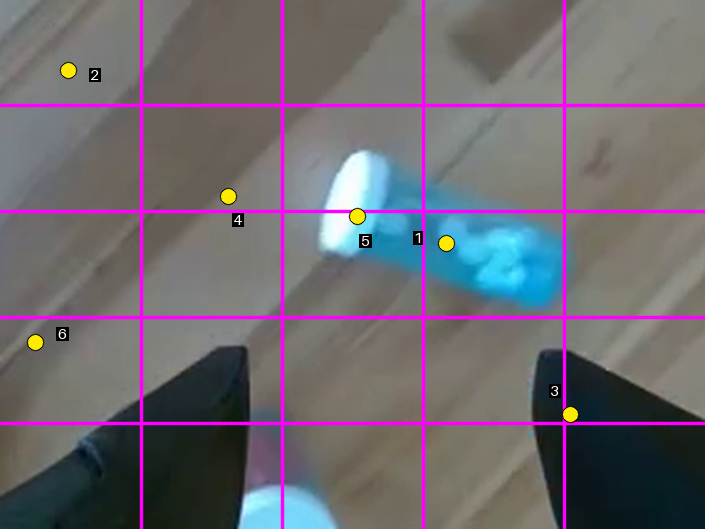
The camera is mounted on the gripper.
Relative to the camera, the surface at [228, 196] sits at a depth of 22.2 centimeters.
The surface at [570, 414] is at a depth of 9.4 centimeters.
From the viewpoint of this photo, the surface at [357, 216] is 21.2 centimeters away.
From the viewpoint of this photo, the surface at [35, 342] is 21.7 centimeters away.
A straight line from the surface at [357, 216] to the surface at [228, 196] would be 3.7 centimeters long.
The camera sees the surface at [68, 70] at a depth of 20.9 centimeters.
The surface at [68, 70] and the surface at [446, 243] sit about 11.2 centimeters from each other.
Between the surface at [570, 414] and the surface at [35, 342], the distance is 16.7 centimeters.
